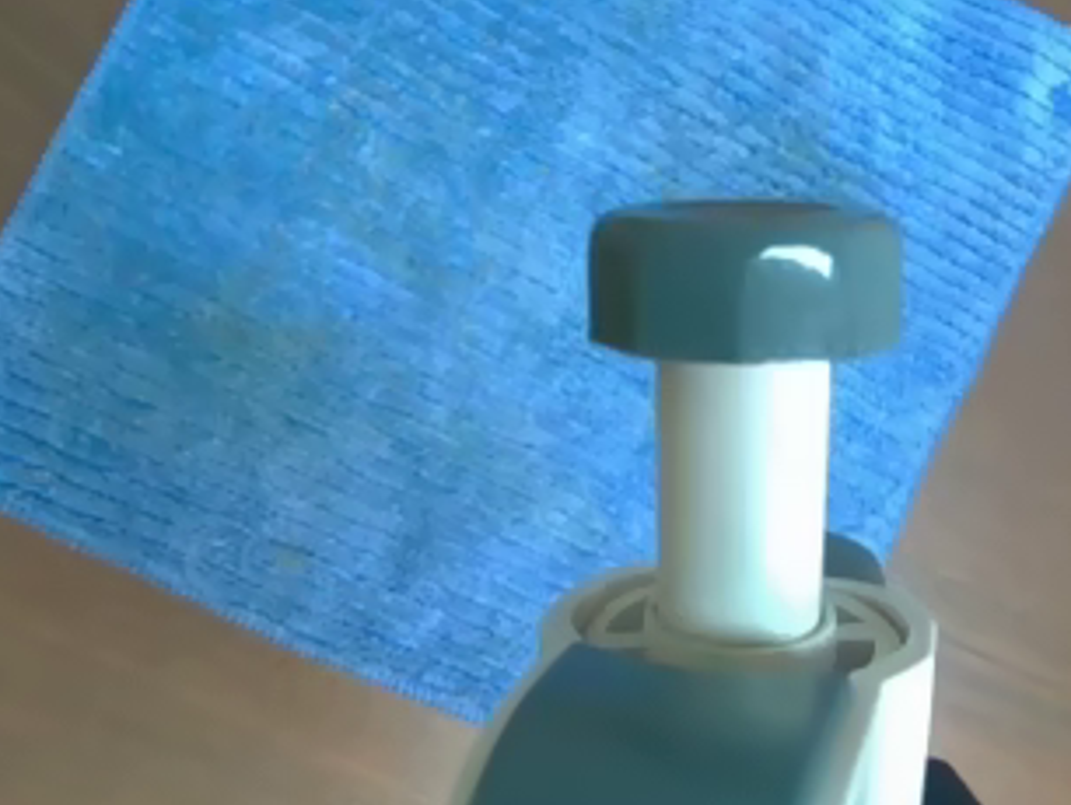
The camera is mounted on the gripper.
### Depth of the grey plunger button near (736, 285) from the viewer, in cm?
7 cm.

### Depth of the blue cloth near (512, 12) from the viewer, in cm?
37 cm.

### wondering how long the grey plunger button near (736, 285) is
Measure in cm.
2 cm.

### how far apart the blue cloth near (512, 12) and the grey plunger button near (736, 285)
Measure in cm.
34 cm.

